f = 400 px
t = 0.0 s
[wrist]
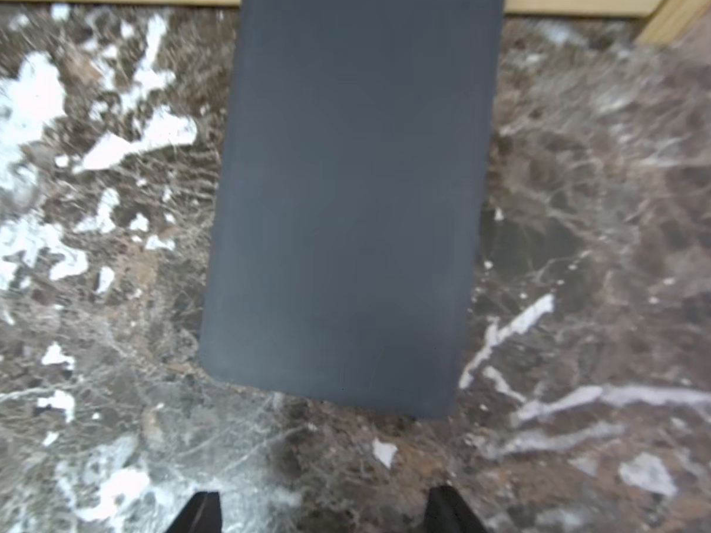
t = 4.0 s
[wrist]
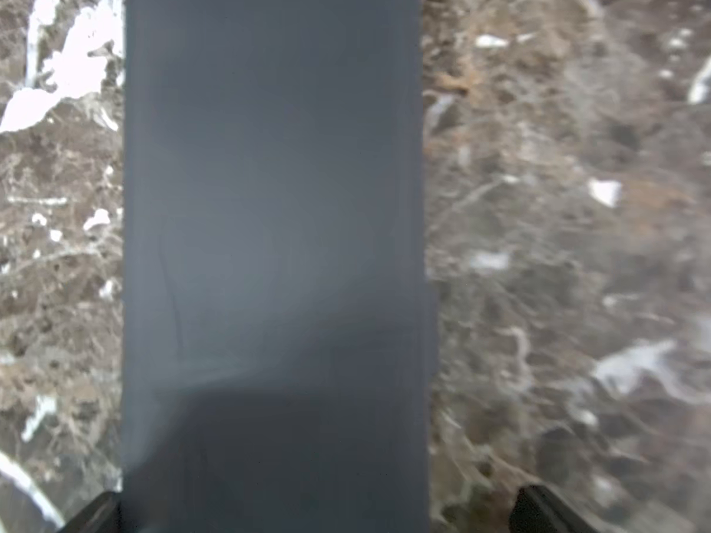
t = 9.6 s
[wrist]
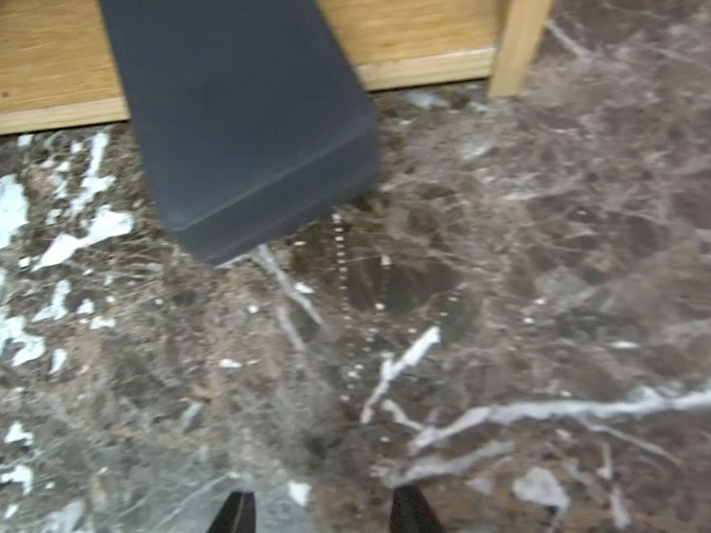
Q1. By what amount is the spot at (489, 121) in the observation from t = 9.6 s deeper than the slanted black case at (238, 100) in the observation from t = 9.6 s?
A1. 1.5 inches

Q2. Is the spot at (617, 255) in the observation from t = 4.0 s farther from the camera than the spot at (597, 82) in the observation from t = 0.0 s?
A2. No

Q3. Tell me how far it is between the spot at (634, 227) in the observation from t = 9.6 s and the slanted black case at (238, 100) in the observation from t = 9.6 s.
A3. 5.2 inches

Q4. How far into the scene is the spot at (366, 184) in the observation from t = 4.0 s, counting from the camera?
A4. 4.3 inches

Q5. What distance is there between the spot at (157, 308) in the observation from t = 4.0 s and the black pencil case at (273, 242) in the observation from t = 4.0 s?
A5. 1.4 inches

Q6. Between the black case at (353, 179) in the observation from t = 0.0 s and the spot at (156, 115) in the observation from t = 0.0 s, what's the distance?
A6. 3.7 inches

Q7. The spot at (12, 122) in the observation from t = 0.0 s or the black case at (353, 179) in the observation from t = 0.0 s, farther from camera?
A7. The spot at (12, 122) in the observation from t = 0.0 s

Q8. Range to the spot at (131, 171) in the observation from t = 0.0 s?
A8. 5.6 inches

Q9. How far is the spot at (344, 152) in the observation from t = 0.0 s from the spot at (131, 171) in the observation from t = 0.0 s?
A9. 3.5 inches

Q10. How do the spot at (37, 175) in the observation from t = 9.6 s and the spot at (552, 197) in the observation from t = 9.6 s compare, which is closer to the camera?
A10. The spot at (552, 197) in the observation from t = 9.6 s

